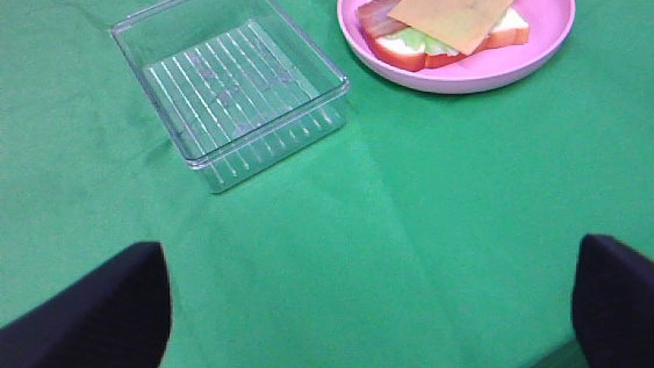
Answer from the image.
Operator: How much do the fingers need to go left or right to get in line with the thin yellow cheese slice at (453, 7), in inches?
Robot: Right by 3.2 inches
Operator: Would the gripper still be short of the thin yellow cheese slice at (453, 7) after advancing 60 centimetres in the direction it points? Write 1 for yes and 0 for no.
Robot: 0
